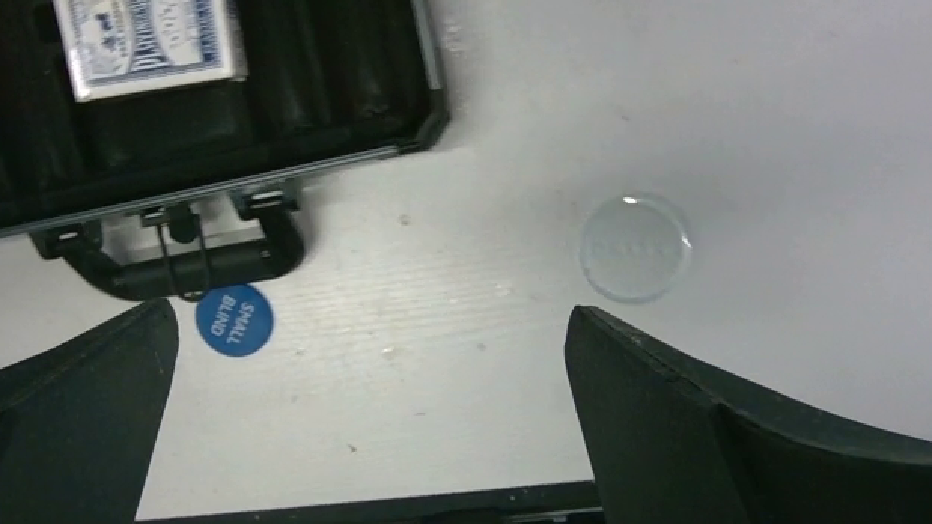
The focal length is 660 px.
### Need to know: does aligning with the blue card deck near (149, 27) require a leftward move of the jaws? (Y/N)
Y

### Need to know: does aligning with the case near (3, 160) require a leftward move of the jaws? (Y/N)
Y

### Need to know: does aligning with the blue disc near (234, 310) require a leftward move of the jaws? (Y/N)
Y

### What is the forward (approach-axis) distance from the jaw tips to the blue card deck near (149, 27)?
21.2 centimeters

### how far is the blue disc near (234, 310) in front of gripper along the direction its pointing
14.1 centimeters

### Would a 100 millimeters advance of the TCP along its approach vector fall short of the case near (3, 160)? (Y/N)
Y

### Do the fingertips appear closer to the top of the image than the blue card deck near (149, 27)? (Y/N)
N

